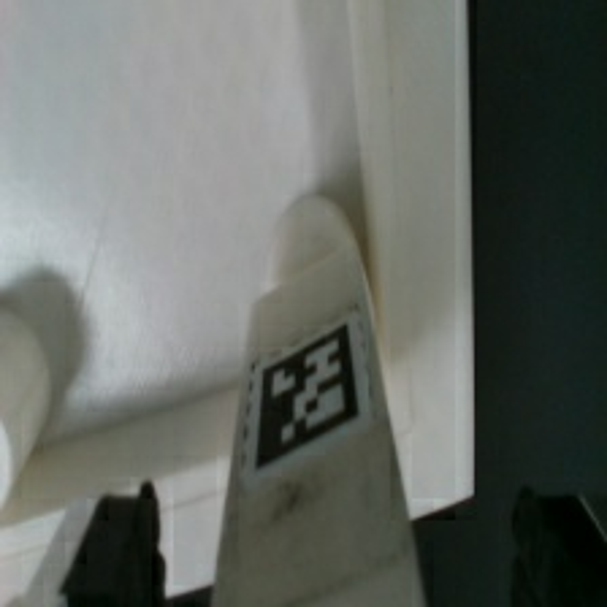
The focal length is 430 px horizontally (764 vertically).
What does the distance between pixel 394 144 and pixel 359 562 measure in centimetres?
7.2

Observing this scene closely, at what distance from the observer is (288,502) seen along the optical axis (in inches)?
2.83

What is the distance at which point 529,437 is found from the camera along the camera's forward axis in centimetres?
17.5

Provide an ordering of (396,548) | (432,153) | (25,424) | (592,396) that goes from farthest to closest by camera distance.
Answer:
1. (592,396)
2. (25,424)
3. (432,153)
4. (396,548)

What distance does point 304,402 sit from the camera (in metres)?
0.085

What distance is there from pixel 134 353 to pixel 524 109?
14.2cm

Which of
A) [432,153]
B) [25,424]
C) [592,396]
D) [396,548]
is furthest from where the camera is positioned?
[592,396]

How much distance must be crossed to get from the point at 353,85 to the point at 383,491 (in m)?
0.089

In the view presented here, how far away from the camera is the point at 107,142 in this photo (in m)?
0.136

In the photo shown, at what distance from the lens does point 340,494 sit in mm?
69

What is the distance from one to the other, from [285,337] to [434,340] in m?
0.052

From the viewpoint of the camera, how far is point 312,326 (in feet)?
0.327

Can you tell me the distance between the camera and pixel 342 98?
0.137 m

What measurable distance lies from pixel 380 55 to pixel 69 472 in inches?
4.98

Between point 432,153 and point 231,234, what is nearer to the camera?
point 432,153

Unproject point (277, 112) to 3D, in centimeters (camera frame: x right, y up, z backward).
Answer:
(-1.0, 3.4, -13.7)

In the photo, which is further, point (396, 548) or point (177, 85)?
point (177, 85)

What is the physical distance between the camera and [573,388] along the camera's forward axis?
6.74 inches

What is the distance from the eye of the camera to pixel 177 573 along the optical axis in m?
0.144

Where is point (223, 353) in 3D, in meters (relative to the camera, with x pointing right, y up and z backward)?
(-0.030, -0.011, -0.154)

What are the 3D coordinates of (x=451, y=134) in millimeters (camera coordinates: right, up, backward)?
(38, 25, -115)

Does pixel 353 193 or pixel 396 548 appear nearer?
pixel 396 548

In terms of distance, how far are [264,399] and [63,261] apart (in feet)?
0.302
